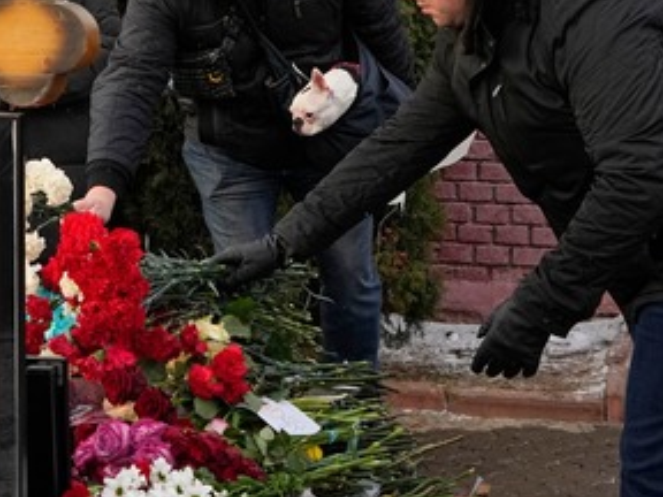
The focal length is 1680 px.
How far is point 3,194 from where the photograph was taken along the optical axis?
7.72ft

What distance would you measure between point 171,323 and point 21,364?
115 cm

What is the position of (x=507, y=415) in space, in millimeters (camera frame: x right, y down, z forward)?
(655, 622, 6318)

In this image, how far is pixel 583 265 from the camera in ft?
9.89

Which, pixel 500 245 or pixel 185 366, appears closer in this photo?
pixel 185 366

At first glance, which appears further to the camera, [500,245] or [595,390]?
[500,245]

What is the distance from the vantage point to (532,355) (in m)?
3.10

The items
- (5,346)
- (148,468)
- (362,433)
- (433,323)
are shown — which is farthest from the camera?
(433,323)

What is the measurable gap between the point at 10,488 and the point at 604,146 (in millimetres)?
1199

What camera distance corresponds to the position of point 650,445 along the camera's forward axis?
10.9 feet

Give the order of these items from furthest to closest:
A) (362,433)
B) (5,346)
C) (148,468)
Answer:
(362,433), (148,468), (5,346)

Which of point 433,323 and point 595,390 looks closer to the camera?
point 595,390

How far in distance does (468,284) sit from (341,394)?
420 centimetres

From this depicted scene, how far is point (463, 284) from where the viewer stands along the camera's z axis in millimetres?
7877

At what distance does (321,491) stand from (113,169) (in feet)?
3.72

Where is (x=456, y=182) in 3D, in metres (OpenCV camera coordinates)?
(0.58, -0.30, 7.80)

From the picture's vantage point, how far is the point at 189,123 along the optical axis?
4.81 m

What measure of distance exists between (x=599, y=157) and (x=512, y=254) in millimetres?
4876

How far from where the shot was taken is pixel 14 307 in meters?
2.39

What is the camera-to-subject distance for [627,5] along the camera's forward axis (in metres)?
3.01

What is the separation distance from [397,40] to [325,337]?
34.0 inches

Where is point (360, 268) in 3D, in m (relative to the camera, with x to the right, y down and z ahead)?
(0.08, 0.05, 4.73)

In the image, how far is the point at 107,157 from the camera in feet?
13.4
